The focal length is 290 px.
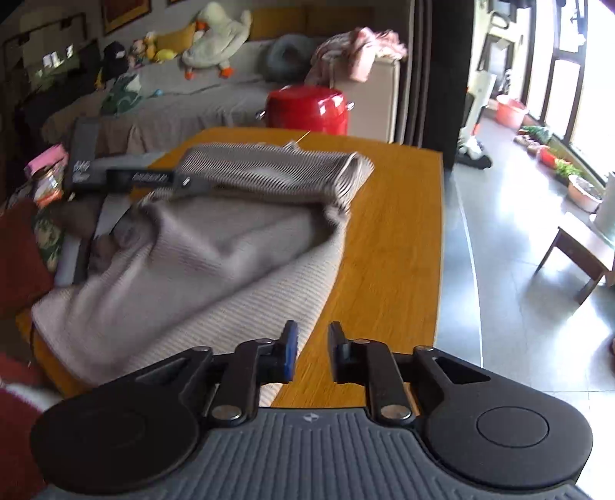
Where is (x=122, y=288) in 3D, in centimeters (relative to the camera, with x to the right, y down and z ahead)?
(-19.2, 2.8, 24.6)

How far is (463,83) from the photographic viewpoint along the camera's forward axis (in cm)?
112.3

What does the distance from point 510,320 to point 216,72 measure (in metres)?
2.038

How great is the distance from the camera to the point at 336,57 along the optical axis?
843mm

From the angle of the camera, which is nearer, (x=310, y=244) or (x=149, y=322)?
(x=149, y=322)

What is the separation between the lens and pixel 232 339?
0.654 ft

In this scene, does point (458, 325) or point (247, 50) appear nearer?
point (458, 325)

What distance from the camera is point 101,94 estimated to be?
1.637 meters

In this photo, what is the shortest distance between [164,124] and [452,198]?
1.516 meters

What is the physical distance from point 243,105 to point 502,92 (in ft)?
11.808

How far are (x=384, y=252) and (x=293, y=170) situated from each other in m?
0.150

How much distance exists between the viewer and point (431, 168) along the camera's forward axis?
0.432 meters

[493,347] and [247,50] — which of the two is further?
[247,50]

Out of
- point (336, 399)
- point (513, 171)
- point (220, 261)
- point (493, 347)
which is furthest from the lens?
point (513, 171)

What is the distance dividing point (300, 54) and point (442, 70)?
2.451 ft

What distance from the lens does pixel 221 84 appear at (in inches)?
58.54

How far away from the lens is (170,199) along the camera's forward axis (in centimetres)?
35.4

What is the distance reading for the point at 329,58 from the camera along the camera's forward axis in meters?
0.859

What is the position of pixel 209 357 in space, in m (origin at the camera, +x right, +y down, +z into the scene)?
(-0.032, 0.031, 0.084)

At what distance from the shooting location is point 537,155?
74.82 inches

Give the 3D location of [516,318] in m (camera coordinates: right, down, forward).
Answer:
(0.742, 0.207, 0.831)

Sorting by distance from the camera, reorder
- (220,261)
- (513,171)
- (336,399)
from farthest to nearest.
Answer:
(513,171) > (220,261) > (336,399)

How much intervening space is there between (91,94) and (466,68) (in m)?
2.815
